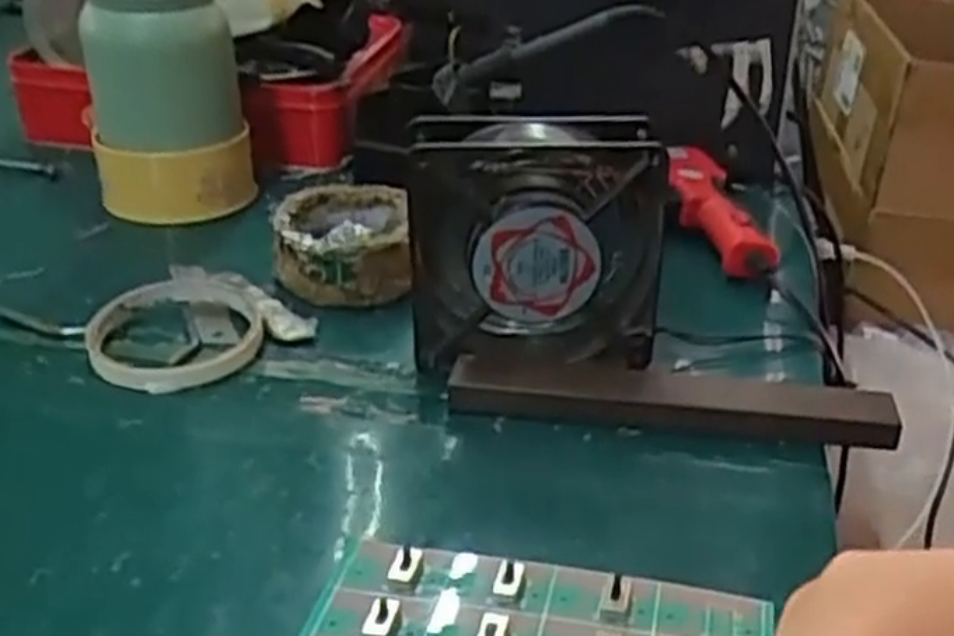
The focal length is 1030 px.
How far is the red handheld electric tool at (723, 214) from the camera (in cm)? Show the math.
Edges: (668, 149), (758, 277)
Actual size parallel to the image plane ≈ 10.0 cm
Apparent size = √((758 − 668)² + (277 − 149)²) = 156 px
Depth = focal length × actual size ÷ apparent size = 1030 × 10.0 ÷ 156 = 66.0 cm
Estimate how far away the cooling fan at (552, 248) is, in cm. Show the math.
Edges: (444, 116), (444, 379)
Actual size parallel to the image plane ≈ 13.0 cm
Apparent size = 379 − 116 = 263 px
Depth = focal length × actual size ÷ apparent size = 1030 × 13.0 ÷ 263 = 50.9 cm
